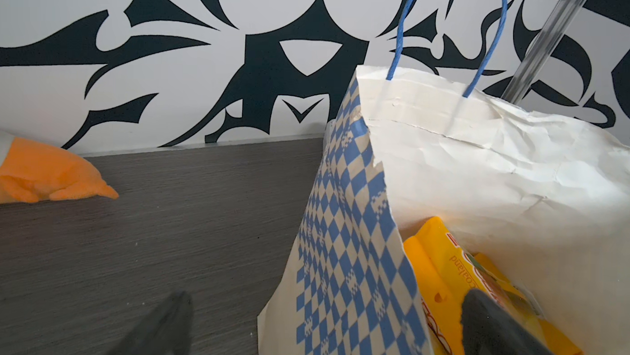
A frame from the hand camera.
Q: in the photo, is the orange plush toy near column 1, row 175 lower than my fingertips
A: no
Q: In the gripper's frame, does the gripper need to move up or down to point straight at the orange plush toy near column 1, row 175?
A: down
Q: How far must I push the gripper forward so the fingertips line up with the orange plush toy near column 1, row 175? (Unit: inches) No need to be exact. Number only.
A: 9
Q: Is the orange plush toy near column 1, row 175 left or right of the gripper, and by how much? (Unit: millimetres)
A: 352 left
